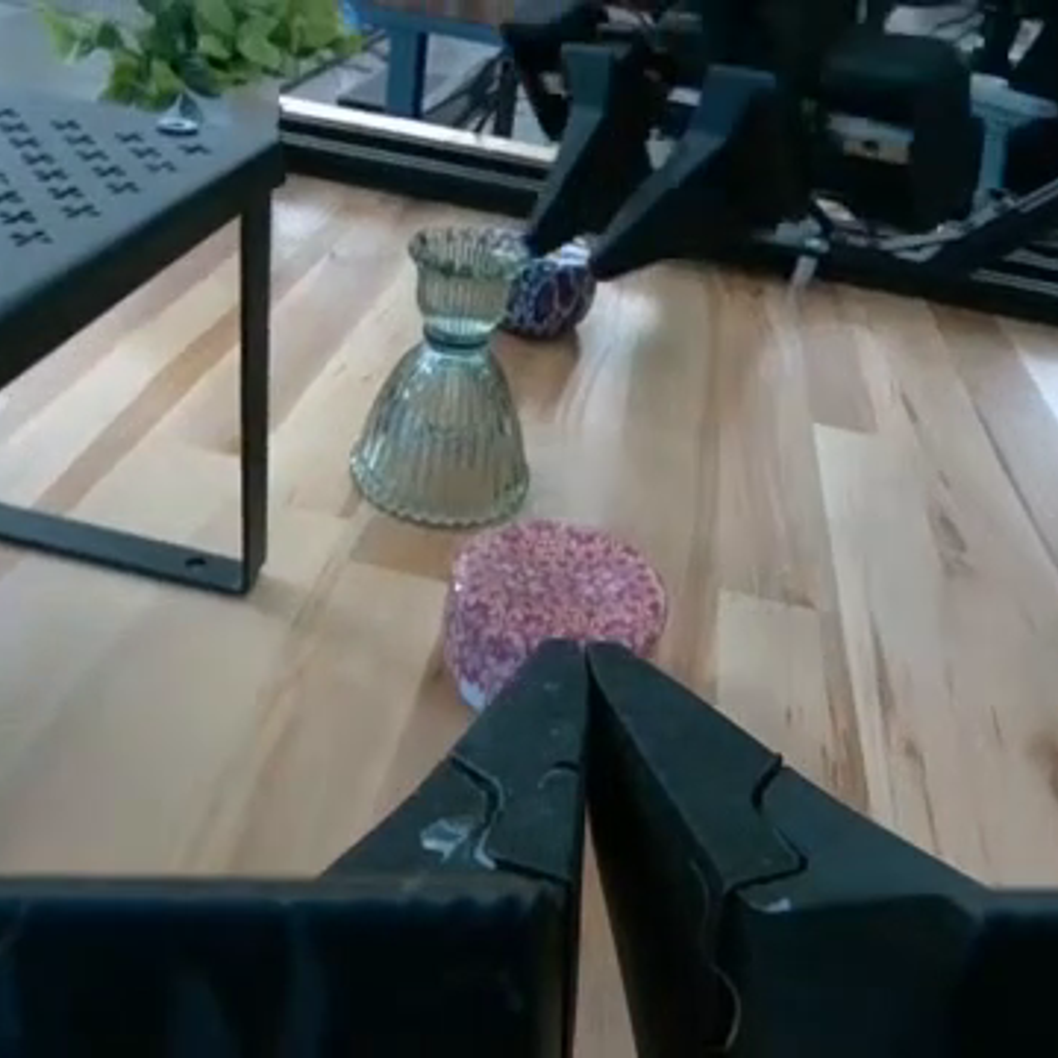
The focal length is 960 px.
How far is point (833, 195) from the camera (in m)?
0.335
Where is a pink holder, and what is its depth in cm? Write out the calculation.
Location: (553, 583)
Edge pixels: (444, 634), (647, 566)
Size in pixels = sqrt((647 - 444)**2 + (634 - 566)**2) = 214 px
True size ~ 6.4 cm
Depth = focal length * true size / size in pixels = 960 * 6.4 / 214 = 28.7 cm
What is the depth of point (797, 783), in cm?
7.2
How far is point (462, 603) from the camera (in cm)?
26.5
